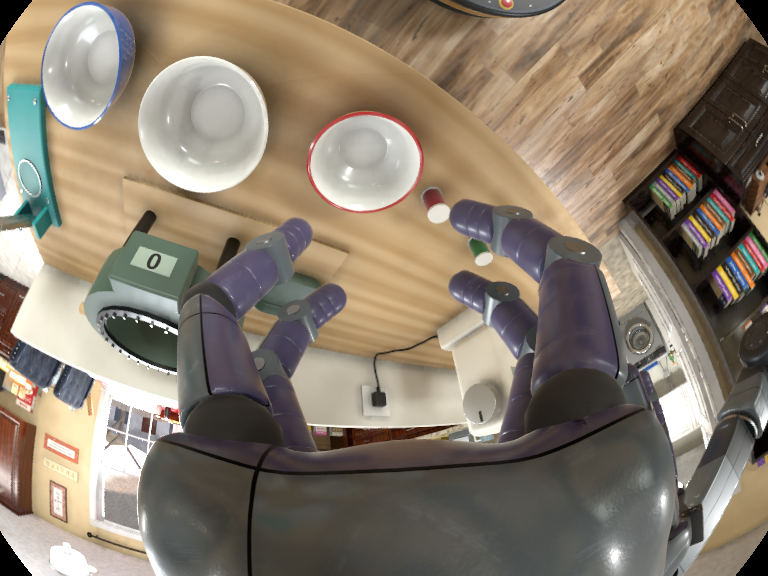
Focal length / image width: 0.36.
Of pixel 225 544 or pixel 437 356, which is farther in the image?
pixel 437 356

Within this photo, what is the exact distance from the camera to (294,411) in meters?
0.09

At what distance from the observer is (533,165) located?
44.56 inches

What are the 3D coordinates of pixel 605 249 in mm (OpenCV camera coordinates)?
(1797, -312, 1700)

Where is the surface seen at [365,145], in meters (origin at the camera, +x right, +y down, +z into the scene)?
(-0.021, -0.163, 0.285)

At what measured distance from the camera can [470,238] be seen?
42.6cm

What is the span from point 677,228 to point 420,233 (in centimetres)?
178.6

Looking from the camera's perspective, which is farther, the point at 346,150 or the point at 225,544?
the point at 346,150

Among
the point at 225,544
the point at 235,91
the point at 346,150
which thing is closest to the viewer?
the point at 225,544

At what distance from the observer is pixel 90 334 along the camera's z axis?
0.34 meters

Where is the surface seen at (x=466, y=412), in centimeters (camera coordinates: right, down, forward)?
(16.1, 24.3, 48.1)

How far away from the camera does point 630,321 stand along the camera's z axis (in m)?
2.79

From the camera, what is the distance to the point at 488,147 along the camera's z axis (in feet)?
0.99

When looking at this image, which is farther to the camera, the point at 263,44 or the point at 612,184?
the point at 612,184

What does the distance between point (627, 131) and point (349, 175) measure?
1676 millimetres

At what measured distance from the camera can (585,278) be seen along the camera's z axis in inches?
2.45

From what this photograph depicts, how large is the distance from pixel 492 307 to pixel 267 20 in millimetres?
319

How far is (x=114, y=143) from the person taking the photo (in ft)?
0.66

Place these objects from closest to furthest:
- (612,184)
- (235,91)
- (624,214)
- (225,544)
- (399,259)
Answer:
(225,544), (235,91), (399,259), (612,184), (624,214)

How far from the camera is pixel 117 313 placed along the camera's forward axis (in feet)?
0.68

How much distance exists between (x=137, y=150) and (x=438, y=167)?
1.336 feet

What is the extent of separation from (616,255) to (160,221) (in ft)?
9.17

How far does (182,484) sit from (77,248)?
0.67m
